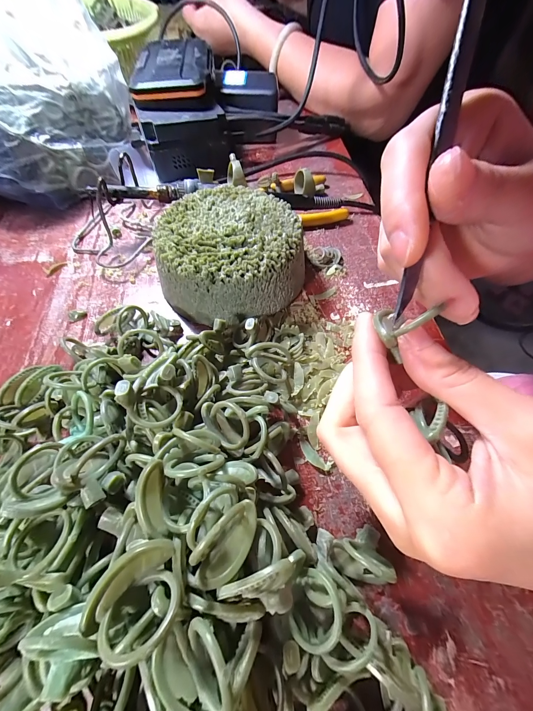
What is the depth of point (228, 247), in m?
0.178
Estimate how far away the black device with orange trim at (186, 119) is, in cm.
28.5
